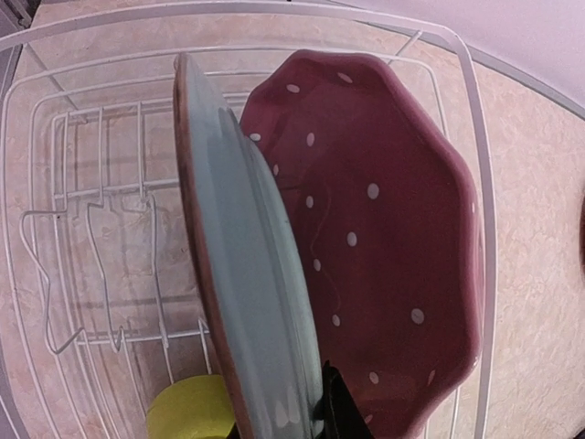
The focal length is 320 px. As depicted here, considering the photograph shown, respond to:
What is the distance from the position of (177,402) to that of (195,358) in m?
0.052

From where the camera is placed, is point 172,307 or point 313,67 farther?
point 172,307

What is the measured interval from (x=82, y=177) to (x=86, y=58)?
108 millimetres

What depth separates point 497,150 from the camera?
328mm

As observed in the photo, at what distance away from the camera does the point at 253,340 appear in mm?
56

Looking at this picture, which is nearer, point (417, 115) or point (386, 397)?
point (417, 115)

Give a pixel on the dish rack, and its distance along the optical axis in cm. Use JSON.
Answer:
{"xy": [488, 183], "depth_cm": 17.8}

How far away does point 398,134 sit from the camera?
98 millimetres

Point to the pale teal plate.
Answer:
[247, 274]

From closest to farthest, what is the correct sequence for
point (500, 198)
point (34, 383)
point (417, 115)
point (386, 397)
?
point (417, 115), point (386, 397), point (34, 383), point (500, 198)

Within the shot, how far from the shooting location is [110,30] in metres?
0.222

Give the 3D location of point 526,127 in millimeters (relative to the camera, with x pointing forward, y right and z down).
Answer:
(348, 319, -126)

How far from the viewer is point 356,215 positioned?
0.133 metres

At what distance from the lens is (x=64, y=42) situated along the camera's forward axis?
0.690ft

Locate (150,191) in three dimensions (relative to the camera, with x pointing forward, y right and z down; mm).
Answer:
(234, -111, -22)

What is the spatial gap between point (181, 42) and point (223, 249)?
25.6 cm

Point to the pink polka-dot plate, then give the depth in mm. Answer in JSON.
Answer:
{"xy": [383, 255], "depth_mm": 121}

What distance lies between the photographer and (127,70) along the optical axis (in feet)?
0.747

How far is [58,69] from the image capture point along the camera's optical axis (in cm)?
14.6

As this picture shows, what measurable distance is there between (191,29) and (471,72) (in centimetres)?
22.8
